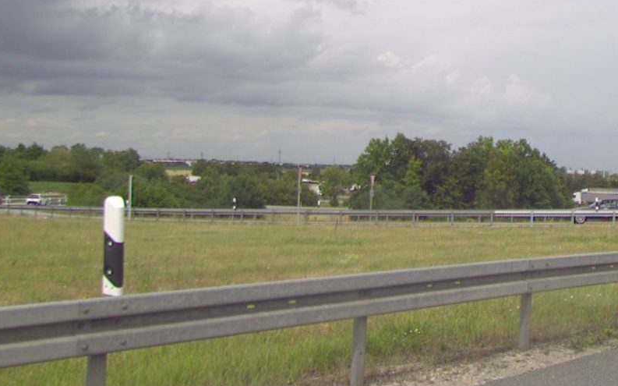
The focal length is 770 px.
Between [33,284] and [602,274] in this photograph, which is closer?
[602,274]

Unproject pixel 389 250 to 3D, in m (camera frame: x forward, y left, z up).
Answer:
(18.13, -1.93, -1.31)

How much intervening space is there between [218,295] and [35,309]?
230 cm

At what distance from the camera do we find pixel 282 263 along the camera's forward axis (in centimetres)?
1434

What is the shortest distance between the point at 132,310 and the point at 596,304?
5551 mm

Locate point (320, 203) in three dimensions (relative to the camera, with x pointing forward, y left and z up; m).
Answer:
(51.40, -0.91, -0.68)

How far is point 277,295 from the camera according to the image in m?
10.5

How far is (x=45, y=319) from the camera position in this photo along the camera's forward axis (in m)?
9.11

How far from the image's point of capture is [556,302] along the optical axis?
29.4 feet

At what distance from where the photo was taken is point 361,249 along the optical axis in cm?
1876

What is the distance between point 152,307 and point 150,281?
2.60 metres

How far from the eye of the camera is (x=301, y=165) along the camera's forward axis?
133 ft

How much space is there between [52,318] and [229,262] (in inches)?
227

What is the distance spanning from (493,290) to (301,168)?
3439cm

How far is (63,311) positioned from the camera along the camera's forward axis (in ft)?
32.3

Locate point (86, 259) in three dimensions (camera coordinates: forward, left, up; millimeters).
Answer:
(15130, 4157, -1201)

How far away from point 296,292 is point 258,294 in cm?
58

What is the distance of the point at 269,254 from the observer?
16.8m

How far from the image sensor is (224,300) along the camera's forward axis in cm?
1012
